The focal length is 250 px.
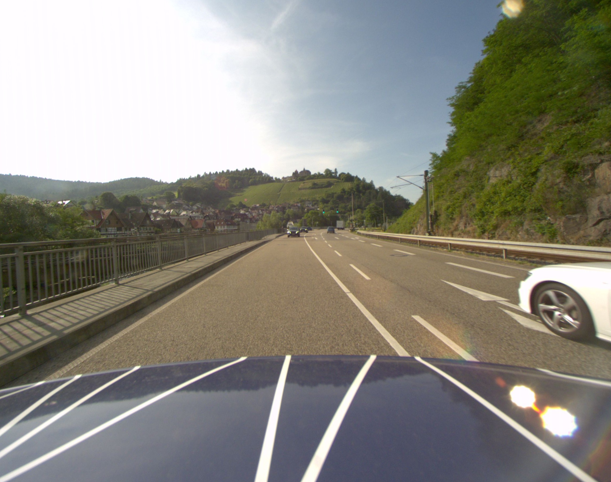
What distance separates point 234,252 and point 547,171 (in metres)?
19.7

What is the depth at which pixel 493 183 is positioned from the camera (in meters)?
20.8

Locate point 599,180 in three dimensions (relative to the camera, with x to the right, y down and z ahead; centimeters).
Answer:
(1430, -298, 1326)

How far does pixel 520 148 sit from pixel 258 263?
68.4 feet

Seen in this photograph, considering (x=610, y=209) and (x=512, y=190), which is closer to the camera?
(x=610, y=209)

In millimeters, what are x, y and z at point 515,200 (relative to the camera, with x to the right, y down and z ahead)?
(13636, -2680, 17385)

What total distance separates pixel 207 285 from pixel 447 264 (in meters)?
8.55

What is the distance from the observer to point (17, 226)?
117 ft

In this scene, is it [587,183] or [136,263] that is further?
[587,183]

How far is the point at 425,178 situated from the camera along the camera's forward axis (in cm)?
2961

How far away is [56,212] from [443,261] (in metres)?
57.6

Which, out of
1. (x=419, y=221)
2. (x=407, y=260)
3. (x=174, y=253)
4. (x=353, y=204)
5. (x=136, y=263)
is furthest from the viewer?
(x=353, y=204)

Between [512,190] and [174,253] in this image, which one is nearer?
[174,253]

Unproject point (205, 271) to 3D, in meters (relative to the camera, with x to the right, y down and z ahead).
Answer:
(-3.57, 1.06, 8.69)

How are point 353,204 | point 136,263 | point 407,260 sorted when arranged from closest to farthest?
point 136,263 < point 407,260 < point 353,204

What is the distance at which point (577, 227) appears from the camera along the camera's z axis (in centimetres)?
1433

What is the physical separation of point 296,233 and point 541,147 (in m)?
28.6

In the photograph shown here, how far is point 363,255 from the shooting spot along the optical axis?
13.3 m

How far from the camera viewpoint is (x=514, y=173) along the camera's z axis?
1900cm

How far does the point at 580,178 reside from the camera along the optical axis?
45.4 feet

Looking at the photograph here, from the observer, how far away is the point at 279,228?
5477cm

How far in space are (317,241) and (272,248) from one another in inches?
243

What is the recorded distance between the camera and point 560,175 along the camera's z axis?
48.7 ft
